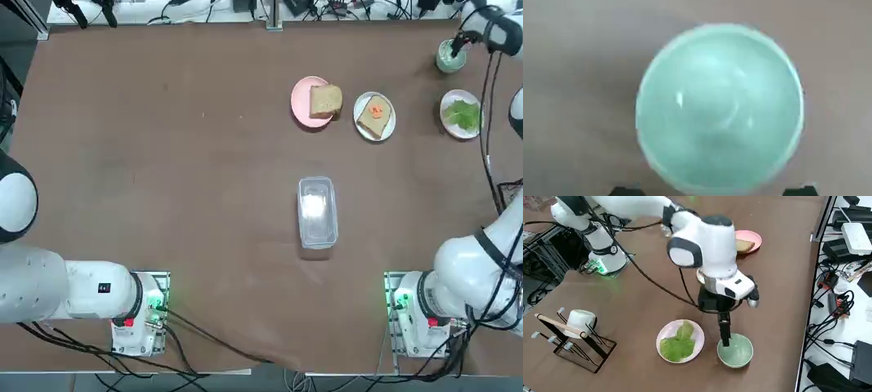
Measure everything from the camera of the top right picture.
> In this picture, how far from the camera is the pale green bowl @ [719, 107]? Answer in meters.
0.268 m
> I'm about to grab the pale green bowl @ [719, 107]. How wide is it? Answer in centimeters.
12.3 cm
